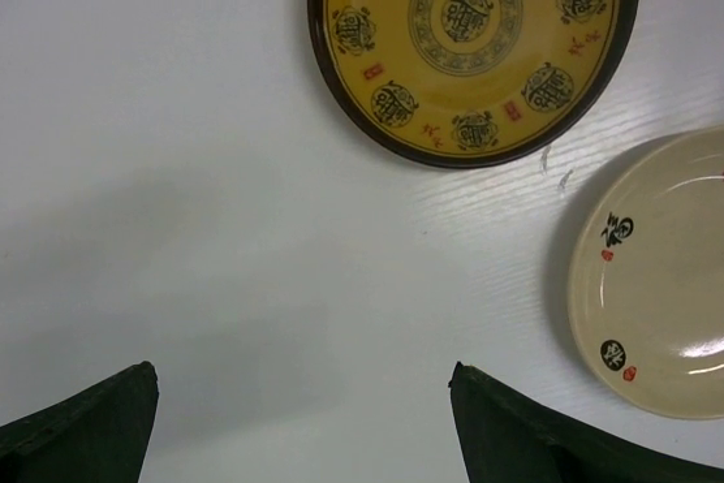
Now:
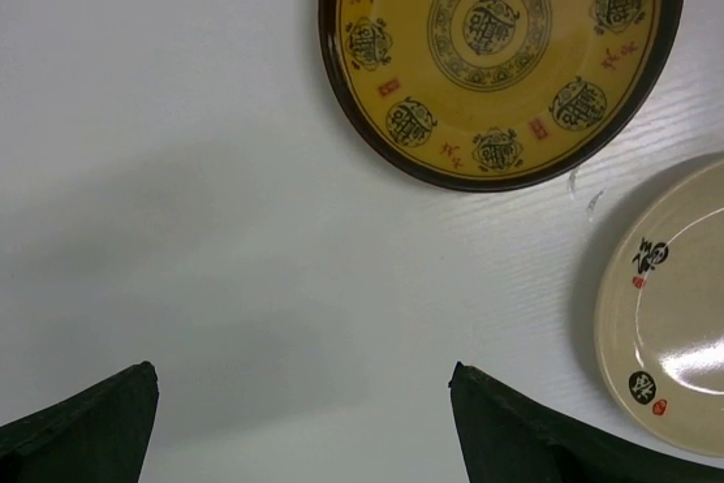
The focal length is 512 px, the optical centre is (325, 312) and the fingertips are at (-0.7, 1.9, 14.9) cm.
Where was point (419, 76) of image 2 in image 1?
[401, 61]
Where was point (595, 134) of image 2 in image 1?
[564, 115]
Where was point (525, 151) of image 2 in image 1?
[500, 131]
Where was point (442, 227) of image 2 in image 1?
[424, 206]
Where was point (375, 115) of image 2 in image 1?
[361, 97]
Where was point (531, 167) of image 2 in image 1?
[506, 145]
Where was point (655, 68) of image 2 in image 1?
[616, 53]
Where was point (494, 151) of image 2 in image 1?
[471, 132]
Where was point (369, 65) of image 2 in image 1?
[354, 51]
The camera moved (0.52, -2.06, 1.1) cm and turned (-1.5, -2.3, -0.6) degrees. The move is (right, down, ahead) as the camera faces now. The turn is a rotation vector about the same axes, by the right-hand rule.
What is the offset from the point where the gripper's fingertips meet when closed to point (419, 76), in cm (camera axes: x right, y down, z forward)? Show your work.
In image 1: (401, 61)
Lens distortion: small
With the camera's turn undone = (401, 61) rotated by (1.5, 2.3, 0.6) degrees = (426, 43)
Disparity in y = 43 − 76 = -33 px
Pixels from centre = 43 − 312 = -269 px
Depth = (focal length × move down − pixels from centre × move ahead) ÷ disparity = (512 × (-2.06) − (-269) × 1.1) ÷ (-33) = (-1054.72 − (-295.9)) ÷ (-33) = -758.82 ÷ (-33) = 23.0 cm
Right of the camera = (x − centre x) × depth ÷ focal length = (419 − 325) × 23.0 ÷ 512 = 4.2 cm
Down from the camera = (y − centre y) × depth ÷ focal length = (76 − 312) × 23.0 ÷ 512 = -10.6 cm
Offset = (right, down, depth) − fingertips = (4.2, -10.6, 23.0) − (-0.7, 1.9, 14.9) = (4.9, -12.5, 8.1) cm
Would closing now pinch that exact spot? no
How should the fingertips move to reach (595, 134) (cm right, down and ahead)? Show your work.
In image 1: (564, 115)
Lens distortion: small
With the camera's turn undone = (564, 115) rotated by (1.5, 2.3, 0.6) degrees = (594, 98)
Disparity in y = 98 − 134 = -36 px
Pixels from centre = 98 − 312 = -214 px
Depth = (focal length × move down − pixels from centre × move ahead) ÷ disparity = (512 × (-2.06) − (-214) × 1.1) ÷ (-36) = (-1054.72 − (-235.4)) ÷ (-36) = -819.32 ÷ (-36) = 22.8 cm
Right of the camera ≈ 12.2 cm
Down from the camera ≈ -8.1 cm
Offset = (right, down, depth) − fingertips = (12.2, -8.1, 22.8) − (-0.7, 1.9, 14.9) = (12.9, -10.0, 7.9) cm
Would closing now pinch that exact spot? no
